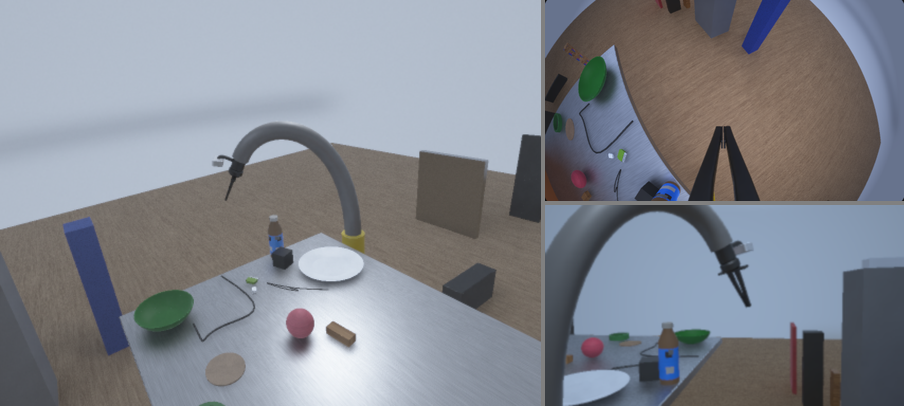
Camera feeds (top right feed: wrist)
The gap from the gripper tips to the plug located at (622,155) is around 13.8 inches.
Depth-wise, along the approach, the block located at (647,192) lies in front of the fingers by 1.1 inches.
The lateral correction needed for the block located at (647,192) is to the left.
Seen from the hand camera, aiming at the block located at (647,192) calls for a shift down.
